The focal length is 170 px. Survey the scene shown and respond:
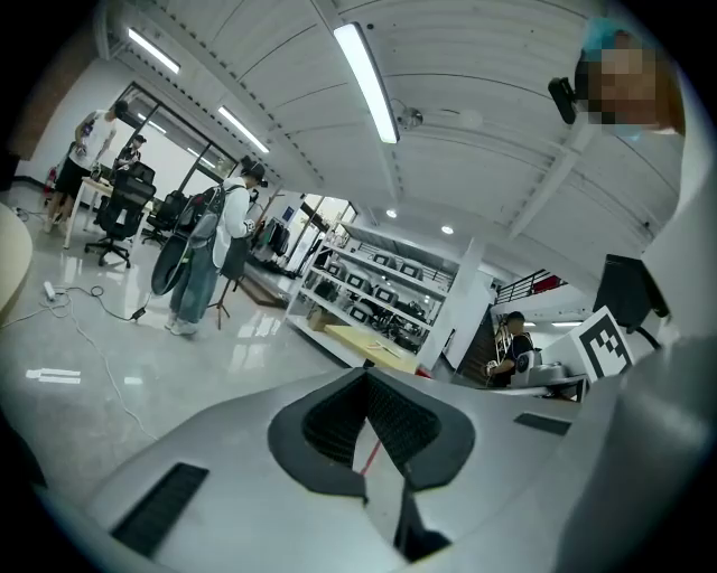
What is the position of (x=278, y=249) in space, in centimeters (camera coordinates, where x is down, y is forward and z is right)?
(-114.2, 484.3, -262.1)

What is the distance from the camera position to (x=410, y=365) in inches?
40.94

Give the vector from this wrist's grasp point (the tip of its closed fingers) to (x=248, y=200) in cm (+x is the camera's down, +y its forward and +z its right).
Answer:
(-70.6, 96.1, -89.0)

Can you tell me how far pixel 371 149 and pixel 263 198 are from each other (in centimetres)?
367.2

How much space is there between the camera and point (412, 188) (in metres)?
2.484

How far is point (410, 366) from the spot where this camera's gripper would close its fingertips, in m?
1.063

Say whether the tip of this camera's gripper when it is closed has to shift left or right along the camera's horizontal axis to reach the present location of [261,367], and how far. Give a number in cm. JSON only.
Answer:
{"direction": "left", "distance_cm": 95.1}

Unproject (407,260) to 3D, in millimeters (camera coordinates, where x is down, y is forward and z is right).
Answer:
(-335, 2144, 564)

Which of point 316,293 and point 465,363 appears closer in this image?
point 316,293

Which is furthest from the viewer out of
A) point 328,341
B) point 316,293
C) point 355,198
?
point 355,198

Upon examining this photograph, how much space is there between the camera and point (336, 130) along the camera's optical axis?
187.7cm

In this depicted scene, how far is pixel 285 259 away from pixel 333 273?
13.440ft

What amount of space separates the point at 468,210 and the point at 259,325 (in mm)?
3513

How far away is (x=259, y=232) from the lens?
4386mm

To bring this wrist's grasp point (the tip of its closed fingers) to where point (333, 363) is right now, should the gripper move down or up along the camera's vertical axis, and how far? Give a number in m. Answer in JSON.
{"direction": "down", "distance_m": 0.985}

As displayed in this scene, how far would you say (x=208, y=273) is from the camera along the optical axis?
40.34 inches

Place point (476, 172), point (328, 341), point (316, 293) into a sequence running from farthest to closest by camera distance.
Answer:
point (316, 293)
point (328, 341)
point (476, 172)

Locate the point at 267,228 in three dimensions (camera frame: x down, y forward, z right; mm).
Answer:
(-1662, 4404, -2794)

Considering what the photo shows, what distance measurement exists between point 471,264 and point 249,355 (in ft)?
9.474

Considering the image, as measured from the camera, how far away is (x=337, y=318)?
8.765 ft

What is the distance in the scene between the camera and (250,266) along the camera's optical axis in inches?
164.31

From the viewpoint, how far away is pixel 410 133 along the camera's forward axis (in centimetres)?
153.0

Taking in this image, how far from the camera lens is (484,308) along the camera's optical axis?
3.746 meters

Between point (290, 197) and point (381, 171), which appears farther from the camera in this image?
point (290, 197)

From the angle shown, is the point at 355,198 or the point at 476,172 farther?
the point at 355,198

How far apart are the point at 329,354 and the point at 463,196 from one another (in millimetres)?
3005

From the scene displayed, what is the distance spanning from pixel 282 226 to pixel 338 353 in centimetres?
443.2
